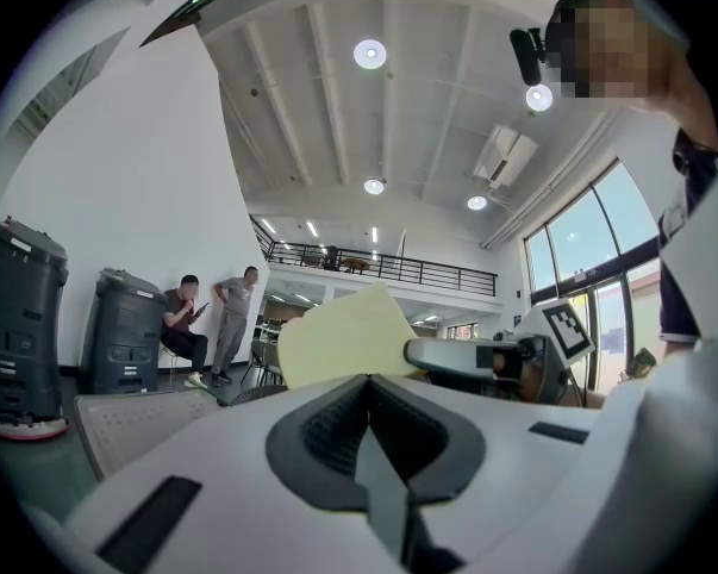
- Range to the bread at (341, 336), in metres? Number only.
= 0.172
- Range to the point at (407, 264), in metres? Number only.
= 5.546
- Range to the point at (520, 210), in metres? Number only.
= 3.497
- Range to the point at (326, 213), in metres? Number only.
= 6.161
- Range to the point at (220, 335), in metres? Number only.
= 2.270
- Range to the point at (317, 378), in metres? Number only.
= 0.150
